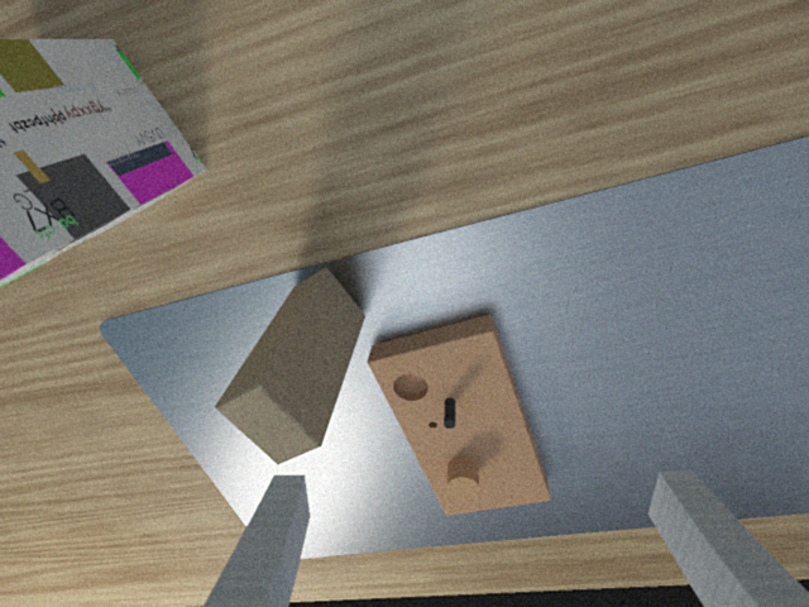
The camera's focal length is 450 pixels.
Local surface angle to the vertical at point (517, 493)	90°
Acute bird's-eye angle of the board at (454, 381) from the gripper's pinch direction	70°
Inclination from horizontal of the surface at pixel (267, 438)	0°
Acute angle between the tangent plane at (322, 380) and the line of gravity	0°
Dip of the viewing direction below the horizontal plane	59°
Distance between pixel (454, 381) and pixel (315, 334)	92 mm
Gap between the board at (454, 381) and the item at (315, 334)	19 mm
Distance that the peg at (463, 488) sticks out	17 mm
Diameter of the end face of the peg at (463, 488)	20 mm
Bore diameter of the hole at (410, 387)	21 mm
